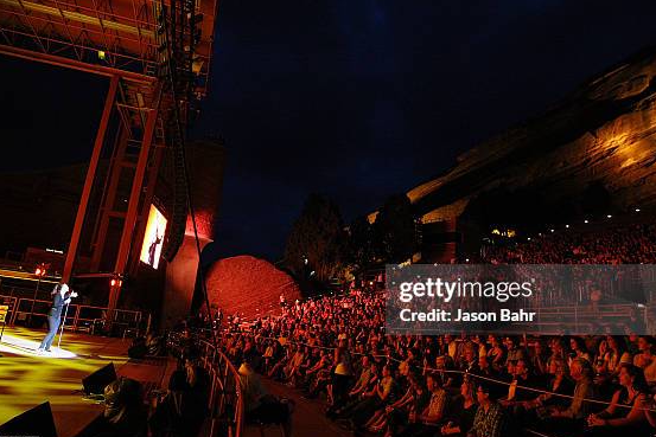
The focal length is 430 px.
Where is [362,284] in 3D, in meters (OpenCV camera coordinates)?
(1.68, 3.27, 21.23)

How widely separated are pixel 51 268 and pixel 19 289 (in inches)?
59.1

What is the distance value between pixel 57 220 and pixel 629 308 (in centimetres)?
2689

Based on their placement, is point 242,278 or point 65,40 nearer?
point 65,40

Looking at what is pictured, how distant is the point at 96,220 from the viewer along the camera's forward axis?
22.5m

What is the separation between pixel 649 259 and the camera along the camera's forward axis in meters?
14.4

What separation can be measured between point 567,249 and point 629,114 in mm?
24275

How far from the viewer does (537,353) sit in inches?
310

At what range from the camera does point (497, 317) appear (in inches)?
597

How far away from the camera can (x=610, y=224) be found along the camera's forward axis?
1002 inches

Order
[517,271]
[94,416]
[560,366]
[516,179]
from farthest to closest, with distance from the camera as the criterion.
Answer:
[516,179] > [517,271] > [560,366] > [94,416]

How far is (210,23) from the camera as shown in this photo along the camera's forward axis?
1639 cm

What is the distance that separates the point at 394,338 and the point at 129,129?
17475 mm

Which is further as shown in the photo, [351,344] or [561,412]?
[351,344]

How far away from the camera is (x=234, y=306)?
29096 millimetres

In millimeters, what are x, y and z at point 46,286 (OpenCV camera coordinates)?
(-11986, 2886, 18152)

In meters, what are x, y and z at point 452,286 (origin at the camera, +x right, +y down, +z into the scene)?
(5.05, 2.75, 17.61)

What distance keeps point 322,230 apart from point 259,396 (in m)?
27.7

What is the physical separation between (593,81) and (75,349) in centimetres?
5486

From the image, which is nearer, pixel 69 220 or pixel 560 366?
pixel 560 366

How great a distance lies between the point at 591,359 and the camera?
7.48m

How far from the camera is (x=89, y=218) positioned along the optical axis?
79.6ft

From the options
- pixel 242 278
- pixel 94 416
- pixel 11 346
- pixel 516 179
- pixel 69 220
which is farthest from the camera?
pixel 516 179
